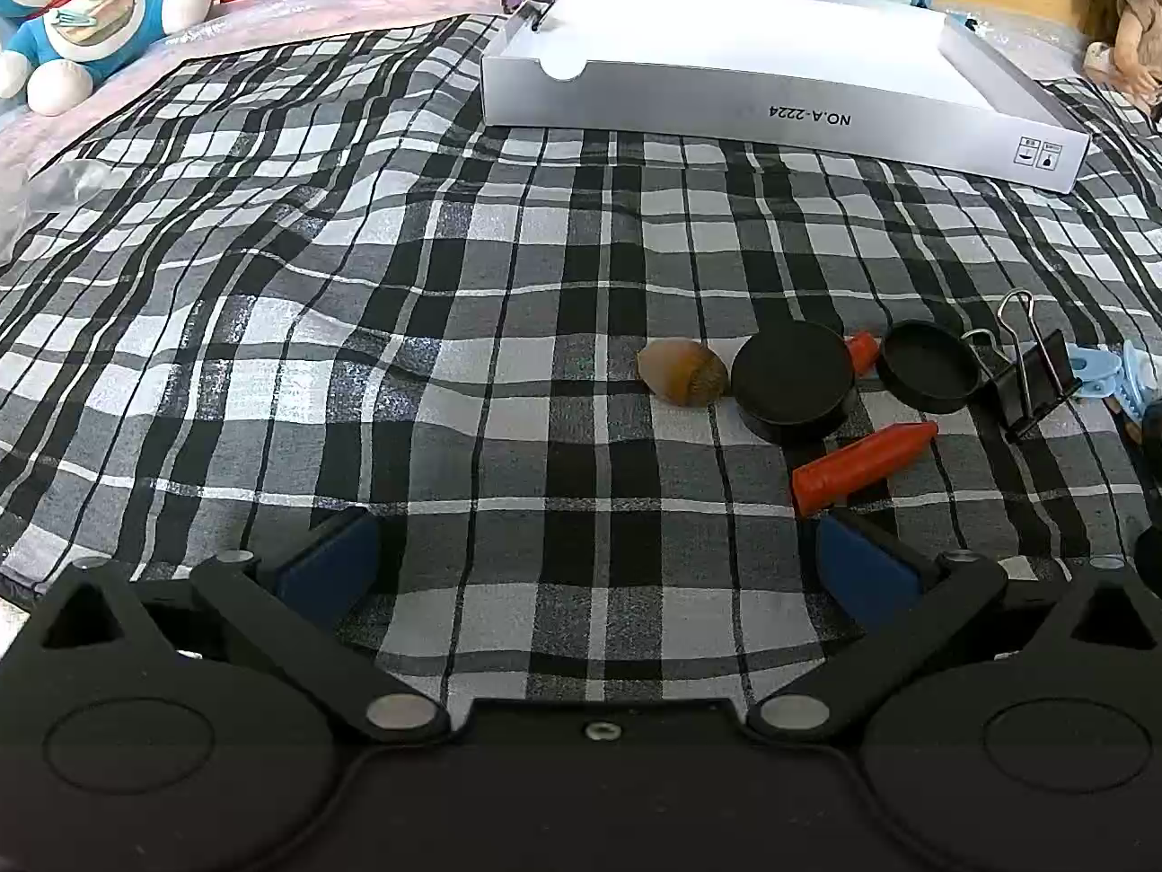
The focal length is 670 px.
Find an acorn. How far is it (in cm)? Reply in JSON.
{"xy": [683, 372], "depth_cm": 17.3}
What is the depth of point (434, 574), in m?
0.142
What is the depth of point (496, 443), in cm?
16.8
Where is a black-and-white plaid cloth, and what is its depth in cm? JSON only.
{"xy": [338, 329], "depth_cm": 18.7}
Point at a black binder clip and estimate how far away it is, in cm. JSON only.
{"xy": [1029, 374], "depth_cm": 17.1}
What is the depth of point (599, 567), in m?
0.144
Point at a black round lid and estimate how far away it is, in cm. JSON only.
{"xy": [793, 381], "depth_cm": 17.1}
